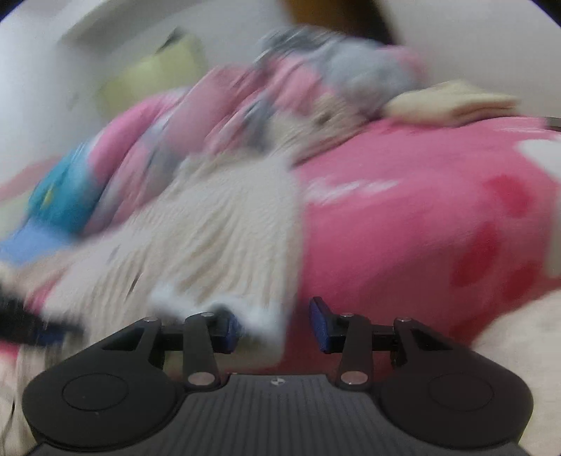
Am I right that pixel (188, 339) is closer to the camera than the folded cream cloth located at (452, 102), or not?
yes
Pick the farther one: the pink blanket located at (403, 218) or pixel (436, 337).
the pink blanket located at (403, 218)
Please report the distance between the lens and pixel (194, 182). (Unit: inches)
25.3 in
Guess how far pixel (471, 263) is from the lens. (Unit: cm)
16.1 cm
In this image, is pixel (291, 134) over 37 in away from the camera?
no
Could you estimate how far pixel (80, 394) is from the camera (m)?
0.042 m
